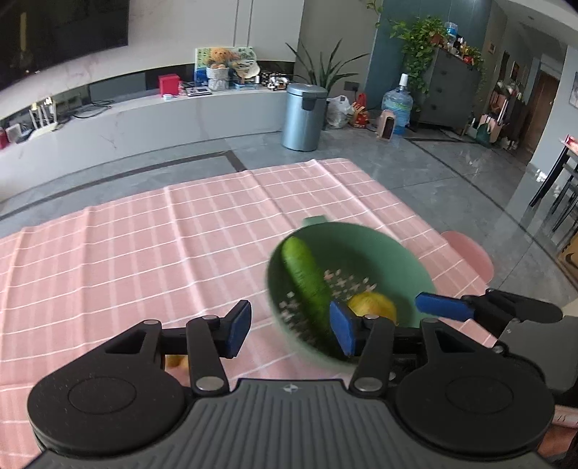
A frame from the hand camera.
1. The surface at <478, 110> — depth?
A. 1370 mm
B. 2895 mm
B
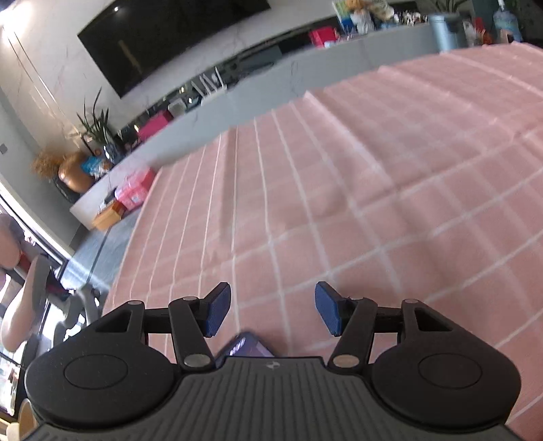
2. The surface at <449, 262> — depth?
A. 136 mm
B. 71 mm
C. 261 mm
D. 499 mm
A
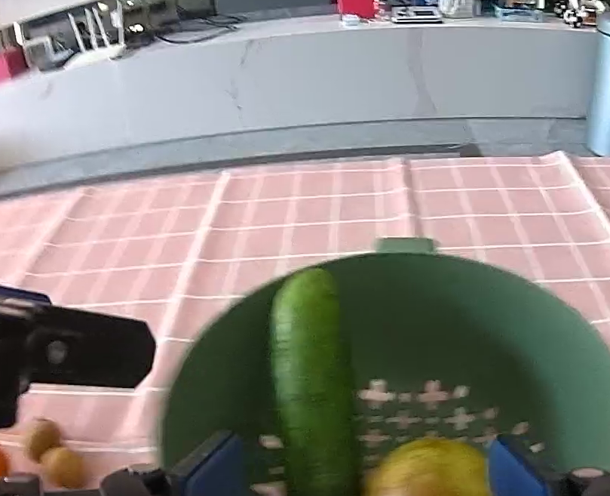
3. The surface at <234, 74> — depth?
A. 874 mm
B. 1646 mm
B
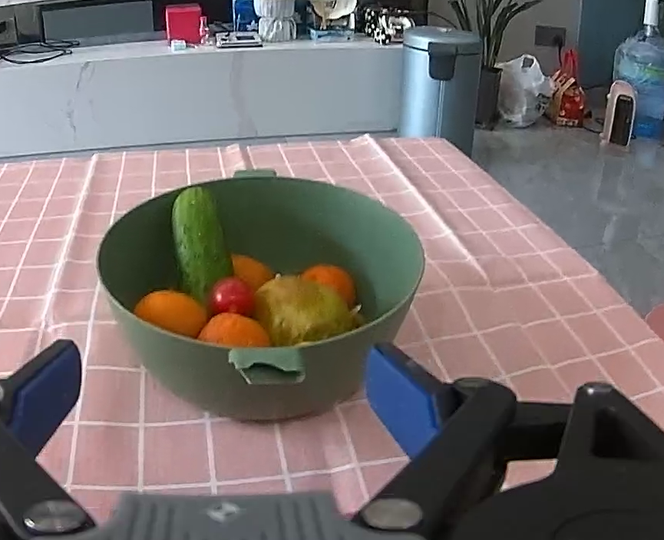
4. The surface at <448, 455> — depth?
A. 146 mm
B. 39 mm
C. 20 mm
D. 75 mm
D
